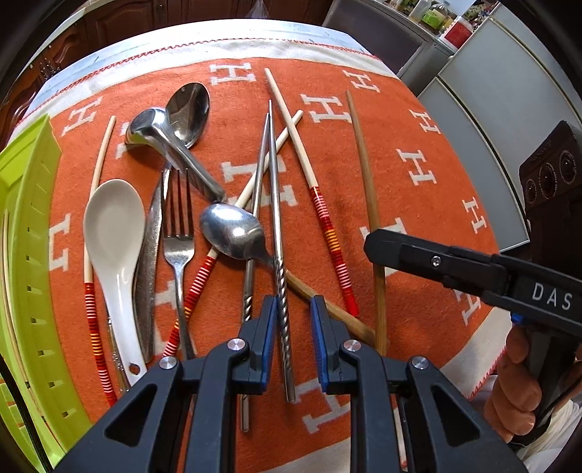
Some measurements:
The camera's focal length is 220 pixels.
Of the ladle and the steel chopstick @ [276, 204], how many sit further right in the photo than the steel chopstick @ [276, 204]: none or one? None.
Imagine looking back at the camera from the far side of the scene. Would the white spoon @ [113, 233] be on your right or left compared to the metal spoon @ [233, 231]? Right.
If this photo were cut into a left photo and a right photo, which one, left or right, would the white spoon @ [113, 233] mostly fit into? Left.
